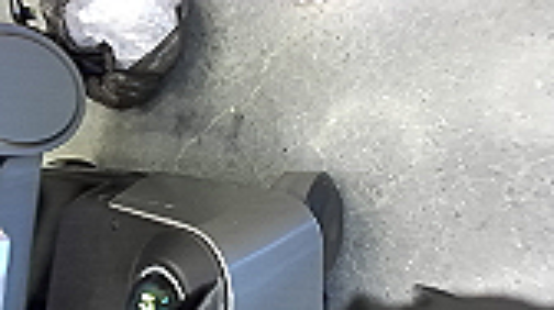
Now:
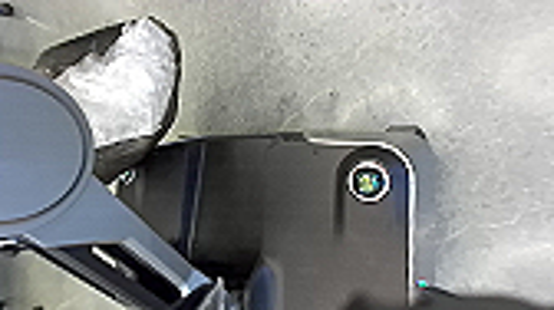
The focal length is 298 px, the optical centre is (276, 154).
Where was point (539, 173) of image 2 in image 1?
[496, 256]
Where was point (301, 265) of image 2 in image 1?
out of view
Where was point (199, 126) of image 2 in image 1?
[94, 146]
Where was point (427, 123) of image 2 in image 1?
[348, 166]
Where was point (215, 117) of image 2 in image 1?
[110, 134]
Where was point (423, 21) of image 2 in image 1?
[348, 22]
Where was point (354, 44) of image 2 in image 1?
[263, 51]
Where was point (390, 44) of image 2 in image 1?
[306, 53]
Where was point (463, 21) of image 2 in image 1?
[399, 24]
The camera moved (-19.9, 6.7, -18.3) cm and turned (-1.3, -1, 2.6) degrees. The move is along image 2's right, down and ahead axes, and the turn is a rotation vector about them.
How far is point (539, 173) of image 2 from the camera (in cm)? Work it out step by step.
Same point in image 1: (496, 256)
Lens distortion: small
Without the rotation = (496, 256) rotated by (1.3, 1, -2.6) degrees = (507, 240)
Parallax in y = 240 - 173 = 67 px
Pixels from centre = 240 - 154 = 86 px
Depth = (focal length * move down - pixels from centre * move ahead) / parallax = (298 * 6.7 - 86 * (-18.3)) / 67 = (1996.6 - (-1573.8)) / 67 = 3570.4 / 67 = 53.3 cm
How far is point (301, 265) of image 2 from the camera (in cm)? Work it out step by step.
Same point in image 1: out of view, so can't triangulate
Depth by eye ≈ 44.6 cm
